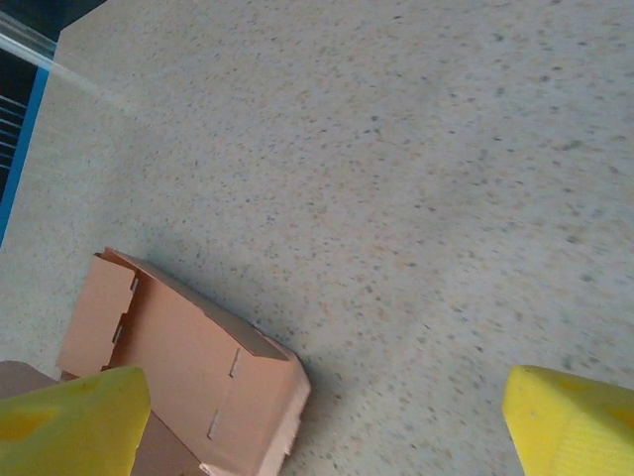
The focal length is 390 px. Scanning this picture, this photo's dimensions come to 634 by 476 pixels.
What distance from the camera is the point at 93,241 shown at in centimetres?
41.3

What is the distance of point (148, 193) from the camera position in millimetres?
370

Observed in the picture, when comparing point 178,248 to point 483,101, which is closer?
point 483,101

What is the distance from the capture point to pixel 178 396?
288 mm

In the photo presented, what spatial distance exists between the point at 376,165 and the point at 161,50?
319 millimetres

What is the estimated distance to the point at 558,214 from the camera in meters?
0.174

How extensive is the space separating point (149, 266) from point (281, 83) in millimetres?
182

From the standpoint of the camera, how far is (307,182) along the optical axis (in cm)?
26.1

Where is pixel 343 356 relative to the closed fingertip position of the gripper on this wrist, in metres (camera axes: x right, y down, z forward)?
(0.013, 0.030, 0.126)

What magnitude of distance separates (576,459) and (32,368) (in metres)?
0.373

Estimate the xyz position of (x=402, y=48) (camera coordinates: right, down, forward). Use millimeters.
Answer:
(53, -121, 241)

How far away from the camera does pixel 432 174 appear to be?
0.212m

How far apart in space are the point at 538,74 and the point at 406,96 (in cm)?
7.0

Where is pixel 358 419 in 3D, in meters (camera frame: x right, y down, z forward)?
(0.021, 0.095, 0.206)

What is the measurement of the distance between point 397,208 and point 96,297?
0.816 ft

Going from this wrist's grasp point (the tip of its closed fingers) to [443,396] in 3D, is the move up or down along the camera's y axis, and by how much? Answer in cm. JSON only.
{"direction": "down", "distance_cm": 3.9}

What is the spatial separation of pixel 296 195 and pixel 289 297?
0.069m

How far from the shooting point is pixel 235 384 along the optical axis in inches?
10.22

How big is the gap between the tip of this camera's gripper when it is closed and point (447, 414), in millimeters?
117

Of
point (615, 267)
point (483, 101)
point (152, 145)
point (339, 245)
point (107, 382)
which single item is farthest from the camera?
point (152, 145)

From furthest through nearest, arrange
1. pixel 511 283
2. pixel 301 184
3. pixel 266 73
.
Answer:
pixel 266 73, pixel 301 184, pixel 511 283

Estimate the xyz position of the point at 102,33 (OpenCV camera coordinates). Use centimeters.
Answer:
(-29.5, -28.5, 52.4)

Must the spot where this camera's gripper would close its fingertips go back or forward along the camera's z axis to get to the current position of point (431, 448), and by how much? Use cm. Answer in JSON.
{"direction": "forward", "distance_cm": 9.0}

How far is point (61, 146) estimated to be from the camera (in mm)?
520

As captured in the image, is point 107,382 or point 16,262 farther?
point 16,262

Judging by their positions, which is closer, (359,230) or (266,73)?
(359,230)

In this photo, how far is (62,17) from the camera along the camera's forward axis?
599 millimetres
